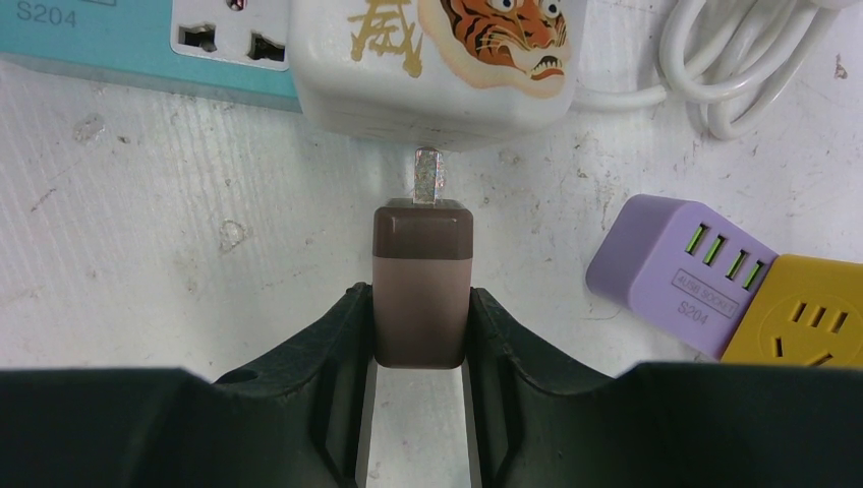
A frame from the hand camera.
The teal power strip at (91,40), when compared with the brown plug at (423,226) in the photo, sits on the left.
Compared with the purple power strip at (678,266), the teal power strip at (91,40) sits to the left in the photo.
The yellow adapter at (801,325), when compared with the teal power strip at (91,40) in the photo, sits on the right.
